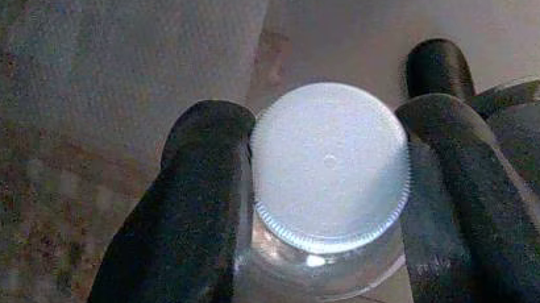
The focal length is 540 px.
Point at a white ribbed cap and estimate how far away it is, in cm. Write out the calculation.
Location: (329, 145)
Edge pixels: (327, 83), (335, 251)
Span in the image = sqrt((335 - 327)**2 + (251 - 83)**2) = 168 px
Physical span ~ 2.8 cm
Distance from the camera = focal length * physical span / span in the image = 540 * 2.8 / 168 = 9.0 cm
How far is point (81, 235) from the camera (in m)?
0.716
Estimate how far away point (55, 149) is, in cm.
70.2
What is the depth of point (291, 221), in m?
0.087
